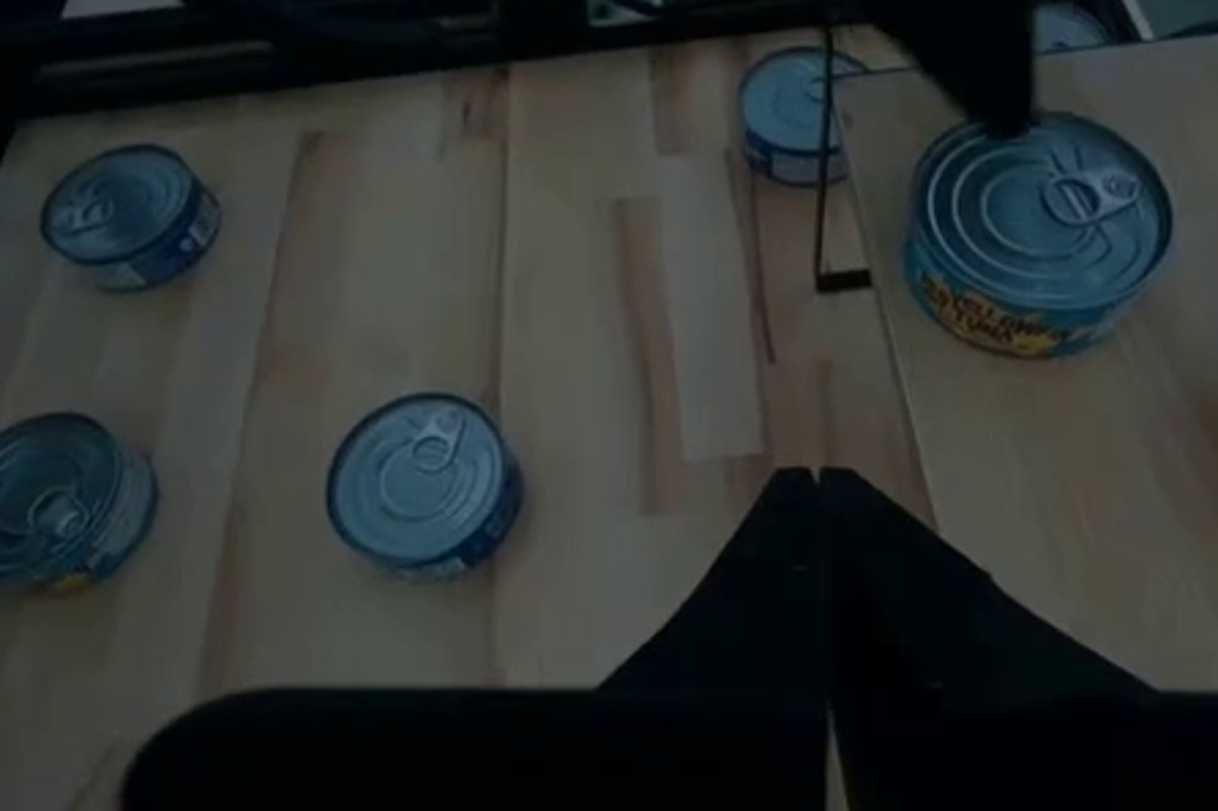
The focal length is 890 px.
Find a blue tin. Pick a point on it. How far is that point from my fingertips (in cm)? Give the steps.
Where the fingertips would meet: at (808, 505), depth ~ 10.9 cm
Blue tin: at (132, 211), depth ~ 50.5 cm
Forward = object depth - fingertip depth = 50.5 - 10.9 = 39.6 cm
Right of the fingertips ~ -35.1 cm
Down from the fingertips ~ -10.1 cm
Distance = sqrt(forward**2 + right**2 + down**2) = sqrt(39.6**2 + (-35.1)**2 + (-10.1)**2) = 53.9 cm
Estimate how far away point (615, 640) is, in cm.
40.4
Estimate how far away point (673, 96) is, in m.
0.576
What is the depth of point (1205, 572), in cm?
26.2
